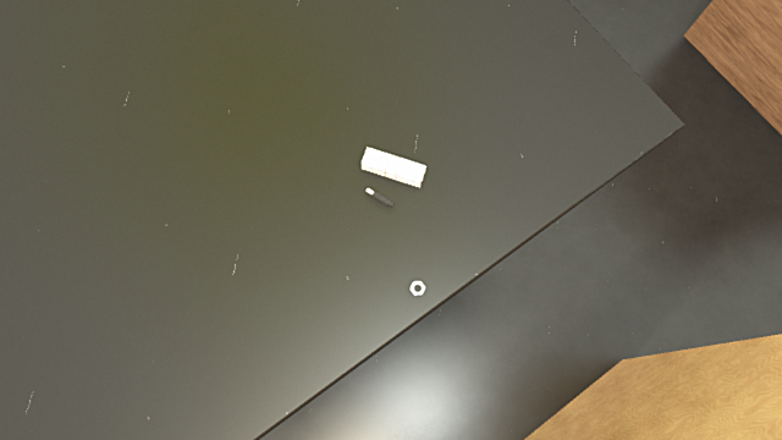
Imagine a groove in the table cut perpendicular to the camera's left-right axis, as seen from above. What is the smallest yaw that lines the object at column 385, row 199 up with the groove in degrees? 60
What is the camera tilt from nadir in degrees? 17
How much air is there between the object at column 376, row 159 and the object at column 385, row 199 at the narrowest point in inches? 1.0
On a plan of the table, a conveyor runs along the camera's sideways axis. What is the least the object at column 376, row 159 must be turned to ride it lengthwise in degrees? 19
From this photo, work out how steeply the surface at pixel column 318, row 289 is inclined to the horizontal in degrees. 0
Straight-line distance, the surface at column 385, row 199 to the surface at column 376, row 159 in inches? 2.1
